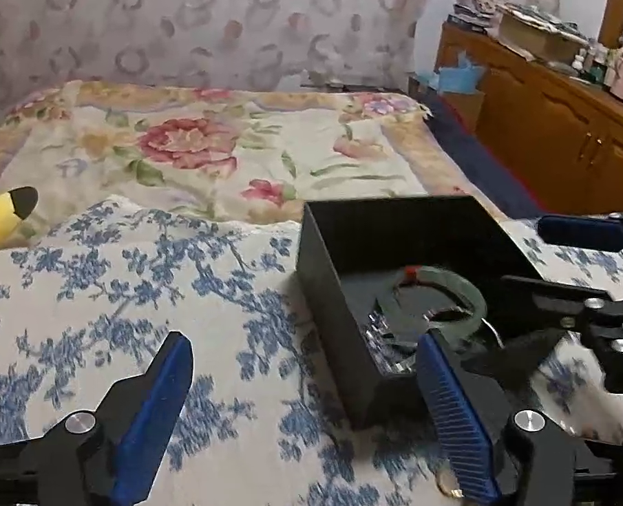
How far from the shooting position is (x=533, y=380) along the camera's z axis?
241mm

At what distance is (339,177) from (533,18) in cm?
126.9

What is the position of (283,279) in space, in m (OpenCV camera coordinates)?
(-0.019, 0.018, 0.288)

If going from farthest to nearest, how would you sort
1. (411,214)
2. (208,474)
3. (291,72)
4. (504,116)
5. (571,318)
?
1. (291,72)
2. (504,116)
3. (411,214)
4. (208,474)
5. (571,318)

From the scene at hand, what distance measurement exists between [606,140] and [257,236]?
1.442m

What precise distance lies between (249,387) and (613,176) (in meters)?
1.486

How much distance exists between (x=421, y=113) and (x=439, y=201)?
1139 millimetres

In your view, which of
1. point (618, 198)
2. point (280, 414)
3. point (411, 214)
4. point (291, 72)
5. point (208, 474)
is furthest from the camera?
point (291, 72)

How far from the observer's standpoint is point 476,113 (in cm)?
178.5

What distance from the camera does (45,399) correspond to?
188 millimetres

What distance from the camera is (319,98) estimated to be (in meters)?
1.314

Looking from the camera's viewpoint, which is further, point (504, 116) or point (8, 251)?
point (504, 116)

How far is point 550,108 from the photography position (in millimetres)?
1423

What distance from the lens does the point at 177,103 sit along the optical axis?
3.867 ft

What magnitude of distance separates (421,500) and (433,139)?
3.826ft

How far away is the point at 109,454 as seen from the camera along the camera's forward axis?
0.069m

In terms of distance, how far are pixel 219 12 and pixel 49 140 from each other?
46.37 inches

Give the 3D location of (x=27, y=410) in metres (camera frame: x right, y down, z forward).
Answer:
(-0.152, 0.088, 0.181)

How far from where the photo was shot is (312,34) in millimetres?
1869

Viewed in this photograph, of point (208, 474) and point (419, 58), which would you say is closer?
point (208, 474)

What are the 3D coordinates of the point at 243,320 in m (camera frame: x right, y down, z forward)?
(-0.042, 0.042, 0.256)

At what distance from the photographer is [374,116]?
50.38 inches
